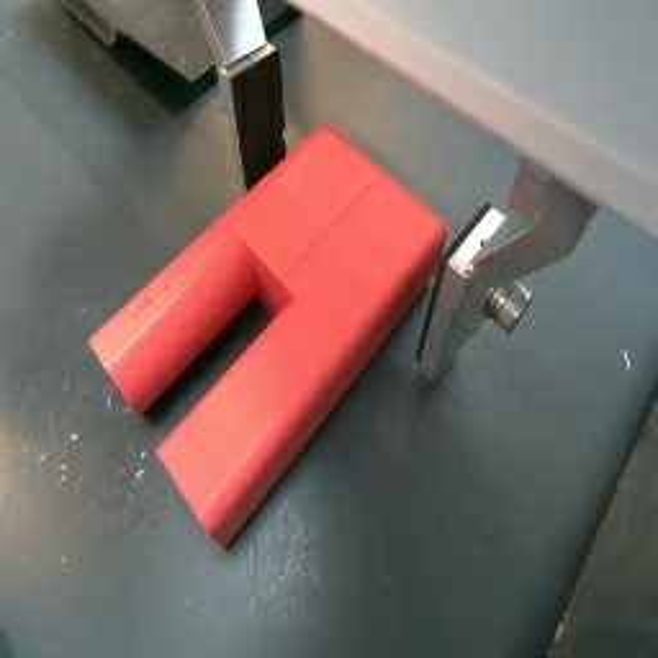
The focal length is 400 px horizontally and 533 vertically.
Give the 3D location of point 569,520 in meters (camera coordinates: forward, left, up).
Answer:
(0.118, -0.073, -0.043)

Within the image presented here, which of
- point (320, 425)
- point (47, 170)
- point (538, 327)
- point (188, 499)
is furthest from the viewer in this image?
point (47, 170)

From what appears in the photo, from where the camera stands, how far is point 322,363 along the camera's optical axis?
112mm

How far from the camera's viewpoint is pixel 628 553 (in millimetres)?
101

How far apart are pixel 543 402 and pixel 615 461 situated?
0.024m

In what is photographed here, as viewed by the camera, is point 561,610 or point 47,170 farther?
point 47,170

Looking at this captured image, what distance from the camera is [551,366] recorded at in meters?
0.137

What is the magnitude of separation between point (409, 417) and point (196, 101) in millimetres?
151

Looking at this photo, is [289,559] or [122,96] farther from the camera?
[122,96]

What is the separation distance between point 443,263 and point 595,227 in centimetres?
9.2

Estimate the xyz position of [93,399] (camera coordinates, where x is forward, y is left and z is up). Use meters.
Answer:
(0.134, 0.076, -0.018)

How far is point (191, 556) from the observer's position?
115 millimetres

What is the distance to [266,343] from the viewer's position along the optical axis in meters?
0.115

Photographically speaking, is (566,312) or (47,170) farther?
(47,170)

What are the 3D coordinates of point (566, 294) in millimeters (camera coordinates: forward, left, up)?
(148, -91, 10)

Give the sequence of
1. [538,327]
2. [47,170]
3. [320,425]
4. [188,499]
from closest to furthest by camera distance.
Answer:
[188,499] → [320,425] → [538,327] → [47,170]

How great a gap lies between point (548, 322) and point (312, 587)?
10.7 cm

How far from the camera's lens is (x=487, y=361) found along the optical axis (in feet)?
0.453

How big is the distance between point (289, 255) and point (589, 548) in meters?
0.110

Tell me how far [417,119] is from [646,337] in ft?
0.370

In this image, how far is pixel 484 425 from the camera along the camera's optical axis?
129mm

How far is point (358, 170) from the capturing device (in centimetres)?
14.0

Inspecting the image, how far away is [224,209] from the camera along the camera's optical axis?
0.544ft
